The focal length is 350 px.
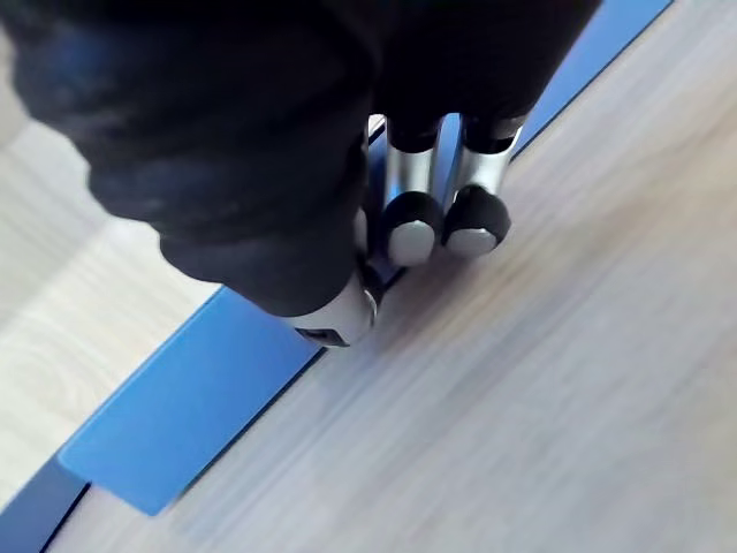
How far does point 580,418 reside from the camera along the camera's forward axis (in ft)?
0.211

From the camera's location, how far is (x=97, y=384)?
31.9 centimetres

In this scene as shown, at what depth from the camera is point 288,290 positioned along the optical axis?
0.242 feet

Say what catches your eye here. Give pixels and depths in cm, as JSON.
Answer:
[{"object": "pale wood-grain board", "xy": [542, 392], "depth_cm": 7.3}]

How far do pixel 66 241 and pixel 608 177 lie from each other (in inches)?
14.72

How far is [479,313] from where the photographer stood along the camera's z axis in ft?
0.353

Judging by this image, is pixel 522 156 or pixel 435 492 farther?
pixel 522 156

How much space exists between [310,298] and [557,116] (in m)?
0.161

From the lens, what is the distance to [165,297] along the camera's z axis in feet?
1.062

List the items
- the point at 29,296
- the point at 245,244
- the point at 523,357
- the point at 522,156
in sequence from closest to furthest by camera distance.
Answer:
the point at 245,244, the point at 523,357, the point at 522,156, the point at 29,296

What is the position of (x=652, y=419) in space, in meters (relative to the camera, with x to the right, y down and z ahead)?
(0.049, 0.022, 0.057)

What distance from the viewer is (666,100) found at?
0.112 metres

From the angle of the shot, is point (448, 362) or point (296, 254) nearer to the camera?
point (296, 254)

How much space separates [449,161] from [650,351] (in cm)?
10.4

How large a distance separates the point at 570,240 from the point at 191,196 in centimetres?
9.9

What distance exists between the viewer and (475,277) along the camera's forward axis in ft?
0.403

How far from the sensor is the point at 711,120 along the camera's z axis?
0.091 meters

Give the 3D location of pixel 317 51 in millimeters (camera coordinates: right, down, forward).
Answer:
(-5, -31, 45)
